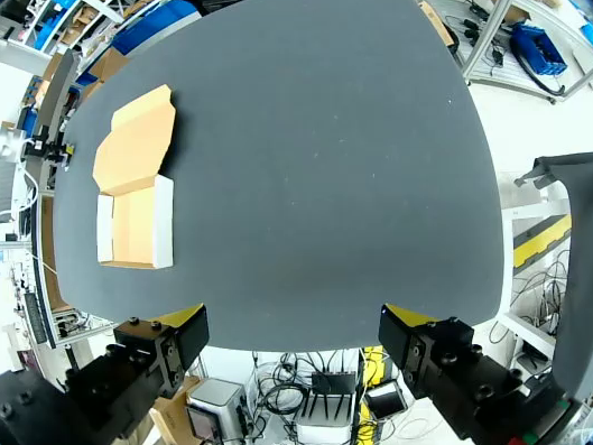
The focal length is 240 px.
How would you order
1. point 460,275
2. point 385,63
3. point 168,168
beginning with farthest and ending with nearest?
point 168,168 → point 385,63 → point 460,275

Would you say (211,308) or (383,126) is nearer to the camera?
(383,126)

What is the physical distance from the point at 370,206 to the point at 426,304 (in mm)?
145

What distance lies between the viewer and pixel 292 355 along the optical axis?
0.939 metres

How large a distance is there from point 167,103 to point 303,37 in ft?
0.838

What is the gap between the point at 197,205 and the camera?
33.4 cm

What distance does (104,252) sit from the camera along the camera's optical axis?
368mm

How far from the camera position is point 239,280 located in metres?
0.312

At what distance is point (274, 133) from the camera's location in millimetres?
310

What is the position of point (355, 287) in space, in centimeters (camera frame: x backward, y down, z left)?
(-27.5, 7.9, -7.3)

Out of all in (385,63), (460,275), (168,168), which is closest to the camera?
(460,275)

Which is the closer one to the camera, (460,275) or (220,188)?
(460,275)

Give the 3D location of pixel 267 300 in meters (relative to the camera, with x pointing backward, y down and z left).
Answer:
(-0.301, 0.104, 0.039)

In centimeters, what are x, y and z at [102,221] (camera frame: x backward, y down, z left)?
(-36.8, -0.5, 40.2)

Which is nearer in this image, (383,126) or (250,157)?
(383,126)

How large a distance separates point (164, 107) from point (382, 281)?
0.431m

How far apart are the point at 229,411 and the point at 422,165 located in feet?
4.008

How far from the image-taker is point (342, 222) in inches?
11.14

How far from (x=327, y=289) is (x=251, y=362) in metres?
0.973

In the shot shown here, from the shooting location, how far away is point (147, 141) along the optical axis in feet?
1.064

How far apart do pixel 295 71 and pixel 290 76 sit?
13mm

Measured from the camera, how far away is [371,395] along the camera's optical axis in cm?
91.0

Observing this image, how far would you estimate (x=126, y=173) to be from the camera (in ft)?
1.099
